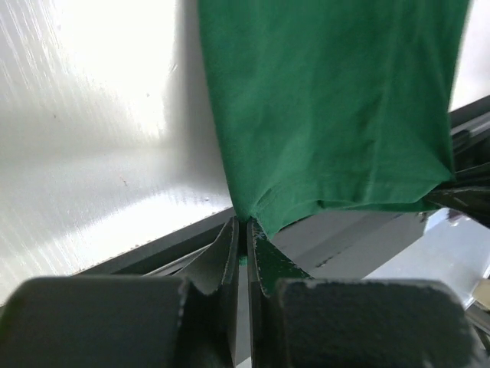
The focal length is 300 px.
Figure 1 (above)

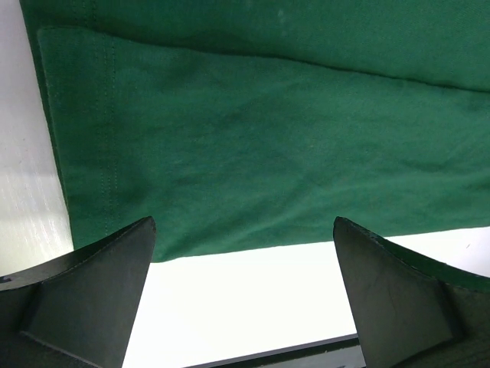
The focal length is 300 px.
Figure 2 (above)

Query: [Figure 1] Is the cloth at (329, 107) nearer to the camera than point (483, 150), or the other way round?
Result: the cloth at (329, 107)
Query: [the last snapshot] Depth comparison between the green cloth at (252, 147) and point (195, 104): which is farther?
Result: the green cloth at (252, 147)
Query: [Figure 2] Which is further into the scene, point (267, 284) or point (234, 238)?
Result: point (267, 284)
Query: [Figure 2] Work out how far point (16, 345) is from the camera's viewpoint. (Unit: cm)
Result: 6.3 cm
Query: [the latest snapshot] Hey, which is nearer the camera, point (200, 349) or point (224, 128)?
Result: point (224, 128)
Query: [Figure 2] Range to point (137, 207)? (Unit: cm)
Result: 16.9 cm
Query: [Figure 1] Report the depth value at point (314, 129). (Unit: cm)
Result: 20.8 cm
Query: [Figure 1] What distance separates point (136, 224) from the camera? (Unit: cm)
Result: 16.6 cm
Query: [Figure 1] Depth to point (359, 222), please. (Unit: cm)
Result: 28.7 cm
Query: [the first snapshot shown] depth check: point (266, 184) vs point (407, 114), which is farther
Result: point (407, 114)
